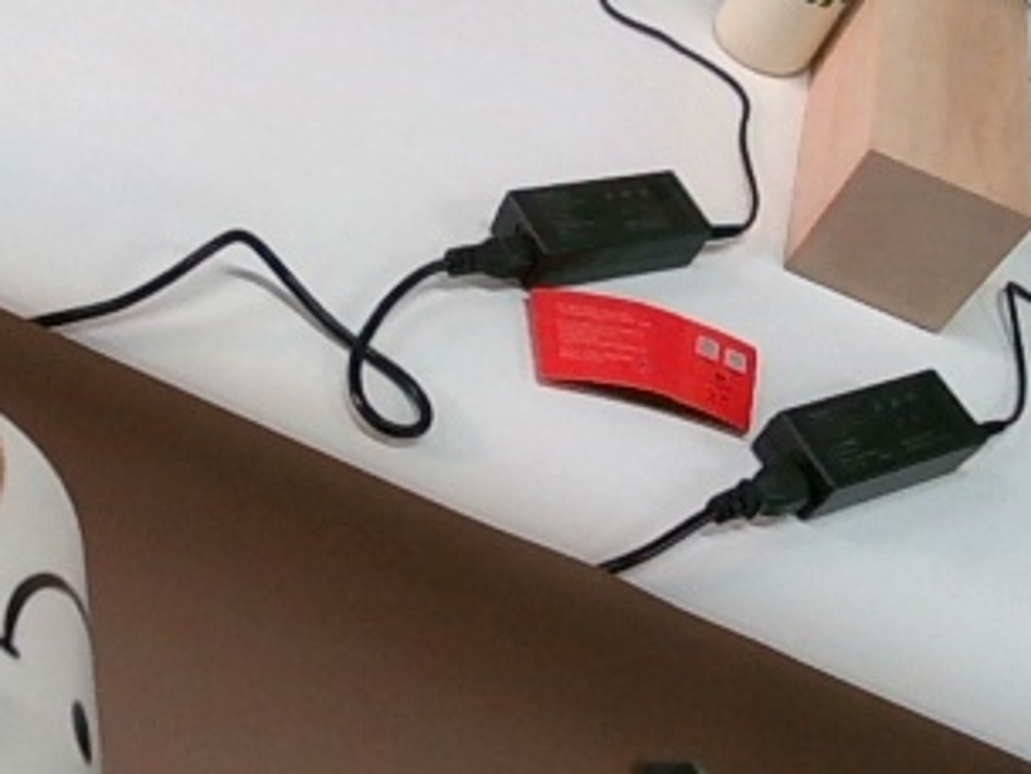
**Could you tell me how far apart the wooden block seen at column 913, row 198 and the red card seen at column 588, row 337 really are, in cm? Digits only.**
19.0

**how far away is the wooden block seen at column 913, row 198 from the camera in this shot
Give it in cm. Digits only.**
66.8

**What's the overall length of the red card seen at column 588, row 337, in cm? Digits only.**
11.5

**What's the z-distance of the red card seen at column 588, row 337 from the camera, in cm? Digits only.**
63.3

